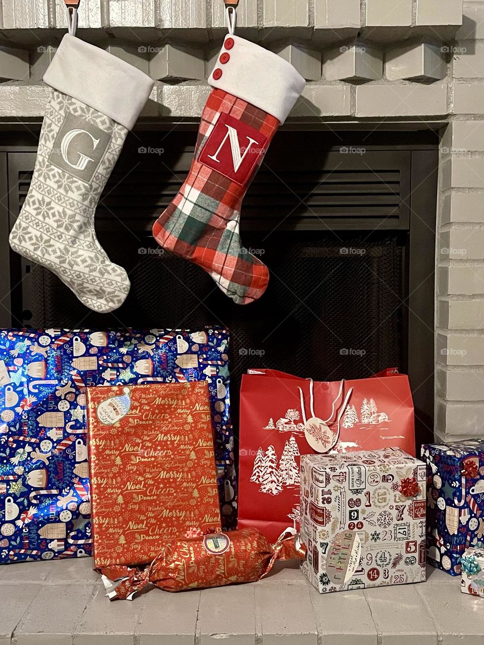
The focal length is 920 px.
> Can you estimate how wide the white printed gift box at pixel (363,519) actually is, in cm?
21.2
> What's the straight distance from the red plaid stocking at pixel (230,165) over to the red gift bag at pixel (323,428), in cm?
51.5
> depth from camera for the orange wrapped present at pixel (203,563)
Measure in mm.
1553
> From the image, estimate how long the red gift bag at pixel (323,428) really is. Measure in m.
0.367
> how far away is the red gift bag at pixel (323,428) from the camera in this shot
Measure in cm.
170.9
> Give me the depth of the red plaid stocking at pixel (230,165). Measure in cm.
164.0
